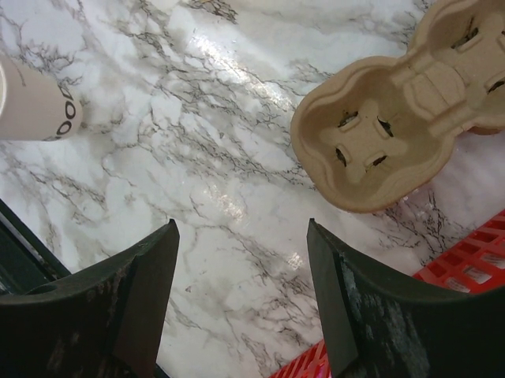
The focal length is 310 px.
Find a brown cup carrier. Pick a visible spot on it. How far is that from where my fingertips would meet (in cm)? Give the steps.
Where the fingertips would meet: pixel (241, 231), depth ≈ 14.9 cm
Brown cup carrier: pixel (374, 131), depth ≈ 26.7 cm
Ahead = object depth - fingertip depth = 26.7 - 14.9 = 11.8 cm
Right of the fingertips ≈ 11.0 cm
Down from the fingertips ≈ -7.1 cm
Distance = √(ahead² + right² + down²) = √(11.8² + 11.0² + (-7.1)²) = 17.6 cm
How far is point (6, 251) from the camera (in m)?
0.439
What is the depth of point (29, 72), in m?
0.279
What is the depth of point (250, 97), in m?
0.326
